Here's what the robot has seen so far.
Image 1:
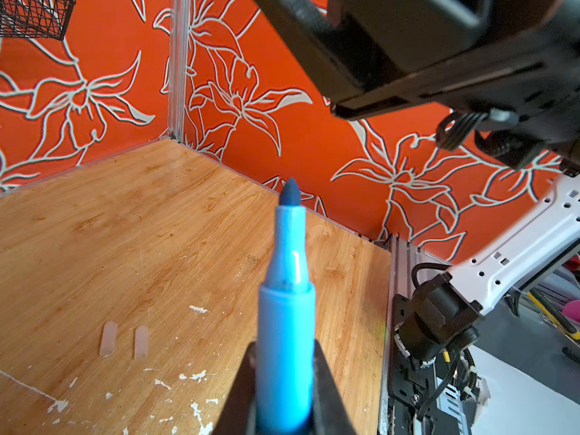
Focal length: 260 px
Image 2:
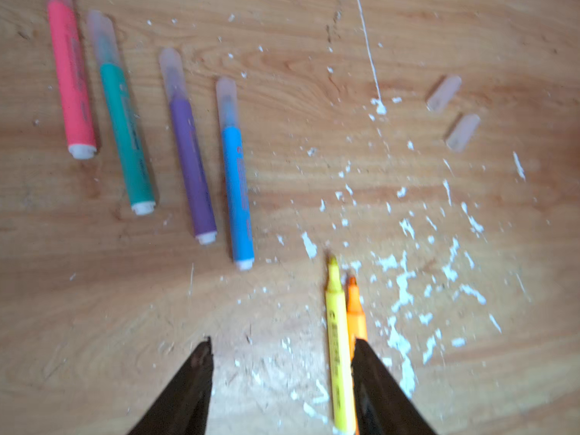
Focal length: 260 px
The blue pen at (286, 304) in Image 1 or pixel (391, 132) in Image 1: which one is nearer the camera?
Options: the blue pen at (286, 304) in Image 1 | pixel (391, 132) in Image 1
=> the blue pen at (286, 304) in Image 1
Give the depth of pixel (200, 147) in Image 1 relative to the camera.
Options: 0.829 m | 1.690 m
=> 0.829 m
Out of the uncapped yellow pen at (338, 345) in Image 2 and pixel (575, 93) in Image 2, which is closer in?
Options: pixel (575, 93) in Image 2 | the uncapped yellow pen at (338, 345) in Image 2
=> the uncapped yellow pen at (338, 345) in Image 2
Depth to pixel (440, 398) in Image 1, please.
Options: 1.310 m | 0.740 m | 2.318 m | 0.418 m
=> 0.418 m
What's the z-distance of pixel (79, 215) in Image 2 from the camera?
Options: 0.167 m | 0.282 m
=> 0.167 m
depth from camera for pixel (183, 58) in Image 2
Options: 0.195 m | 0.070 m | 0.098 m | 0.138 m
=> 0.195 m
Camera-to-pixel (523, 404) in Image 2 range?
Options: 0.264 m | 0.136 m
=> 0.264 m
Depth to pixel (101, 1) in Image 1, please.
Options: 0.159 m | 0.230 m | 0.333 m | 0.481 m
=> 0.481 m
